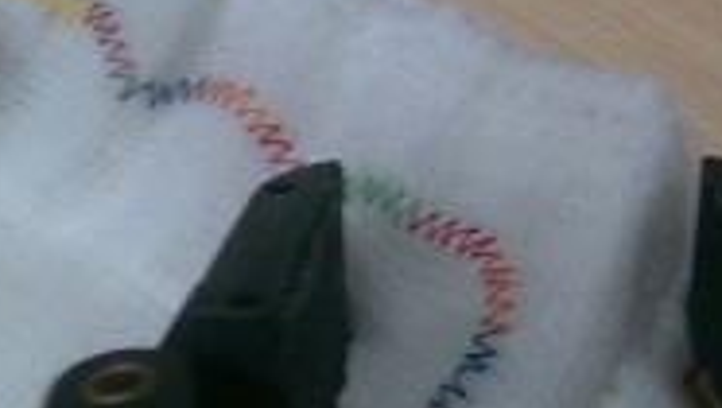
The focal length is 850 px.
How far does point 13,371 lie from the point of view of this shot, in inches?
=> The depth is 3.8in.
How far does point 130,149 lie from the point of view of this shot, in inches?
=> The depth is 4.0in.
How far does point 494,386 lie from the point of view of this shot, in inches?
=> The depth is 3.3in.
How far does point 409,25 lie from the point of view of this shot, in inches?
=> The depth is 4.1in.
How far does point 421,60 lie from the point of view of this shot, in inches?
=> The depth is 3.9in.
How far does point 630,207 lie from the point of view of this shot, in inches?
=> The depth is 3.4in.
